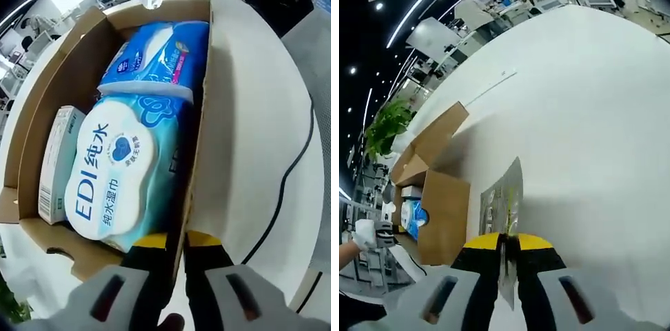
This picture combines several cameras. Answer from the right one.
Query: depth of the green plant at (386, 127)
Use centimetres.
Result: 52.6
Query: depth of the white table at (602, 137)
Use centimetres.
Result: 14.9
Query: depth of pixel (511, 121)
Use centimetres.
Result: 25.8
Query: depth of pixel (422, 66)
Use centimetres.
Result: 383.0
